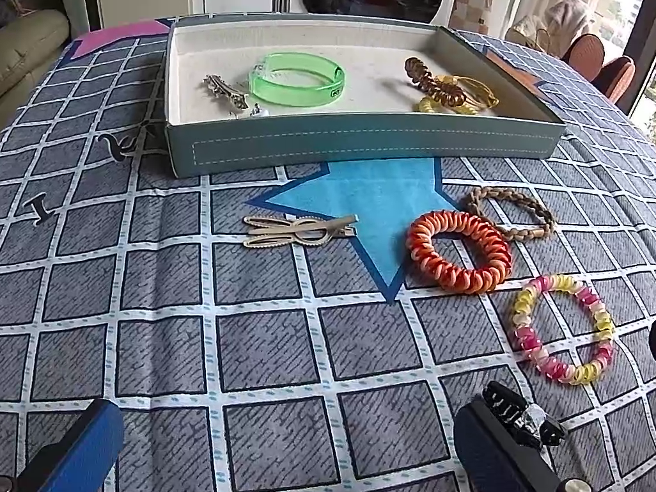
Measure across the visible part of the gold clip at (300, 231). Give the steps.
Physical size ≈ 5.3 cm
Edge pixels: (248, 232), (355, 230)
Apparent size = √((355 - 248)² + (232 - 230)²) = 107 px
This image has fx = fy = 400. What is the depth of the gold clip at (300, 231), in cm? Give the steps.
Distance = focal length · physical size / apparent size = 400 · 5.3 / 107 = 19.8 cm
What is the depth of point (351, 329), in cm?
16.2
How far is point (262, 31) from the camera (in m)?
0.325
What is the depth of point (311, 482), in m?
0.126
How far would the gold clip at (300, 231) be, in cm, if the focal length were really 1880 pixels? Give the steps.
Distance = focal length · physical size / apparent size = 1880 · 5.3 / 107 = 93.1 cm
